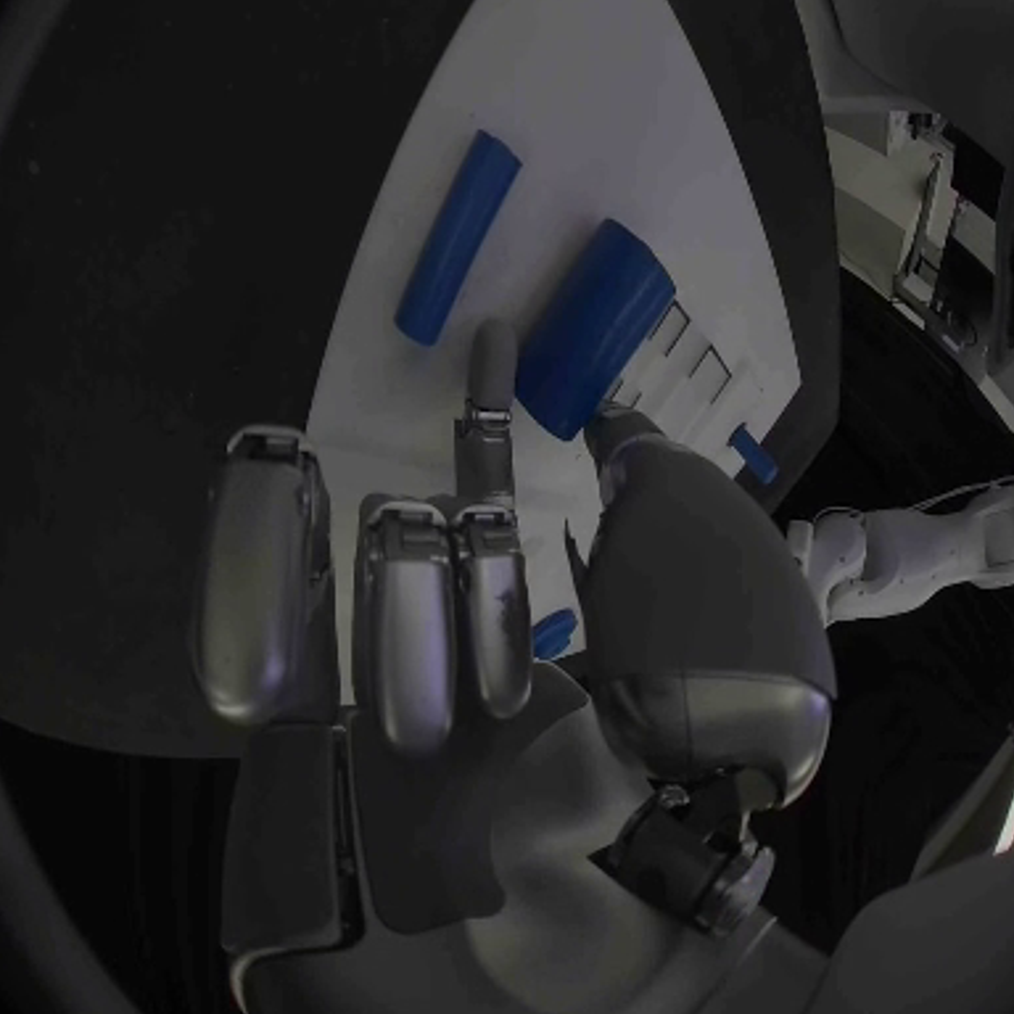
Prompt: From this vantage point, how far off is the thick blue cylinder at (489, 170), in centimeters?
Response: 8.1 cm

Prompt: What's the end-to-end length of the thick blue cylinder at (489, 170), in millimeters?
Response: 51 mm

